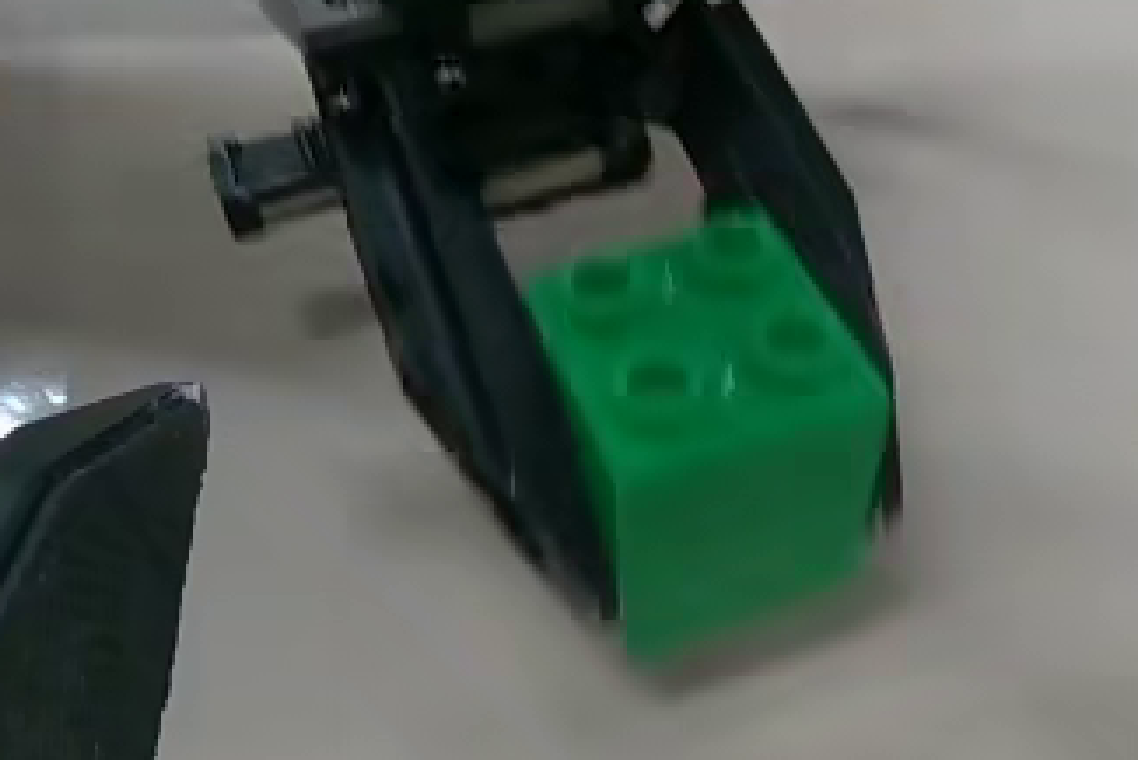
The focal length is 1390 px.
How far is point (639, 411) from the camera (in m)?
0.152
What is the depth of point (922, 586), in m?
0.187
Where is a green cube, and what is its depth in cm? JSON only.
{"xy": [730, 404], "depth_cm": 15.3}
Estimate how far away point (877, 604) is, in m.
0.186
